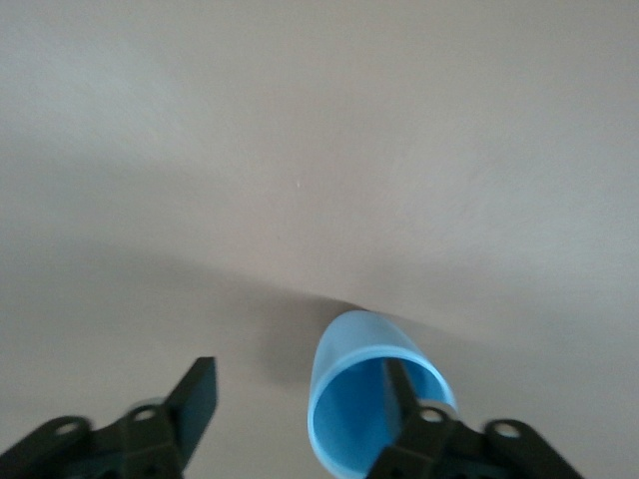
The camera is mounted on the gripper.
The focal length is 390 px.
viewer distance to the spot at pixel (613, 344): 305 mm
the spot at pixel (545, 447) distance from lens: 98 mm
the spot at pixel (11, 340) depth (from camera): 293 mm
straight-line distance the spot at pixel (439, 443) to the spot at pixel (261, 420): 238 mm
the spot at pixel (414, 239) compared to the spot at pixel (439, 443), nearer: The spot at pixel (439, 443)
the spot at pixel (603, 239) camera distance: 293 mm
